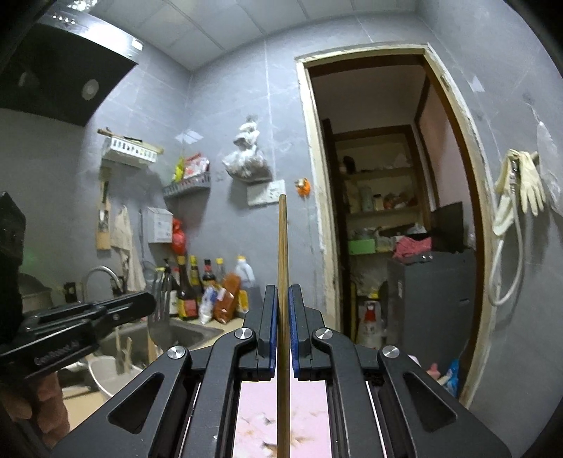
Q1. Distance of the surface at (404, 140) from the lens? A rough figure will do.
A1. 1.78 m

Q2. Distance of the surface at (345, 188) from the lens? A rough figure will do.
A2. 2.04 m

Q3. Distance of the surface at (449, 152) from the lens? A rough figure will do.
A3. 1.04 m

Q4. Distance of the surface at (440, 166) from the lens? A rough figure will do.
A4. 1.28 m

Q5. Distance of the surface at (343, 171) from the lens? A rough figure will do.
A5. 2.02 m

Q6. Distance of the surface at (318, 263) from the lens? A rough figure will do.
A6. 0.82 m

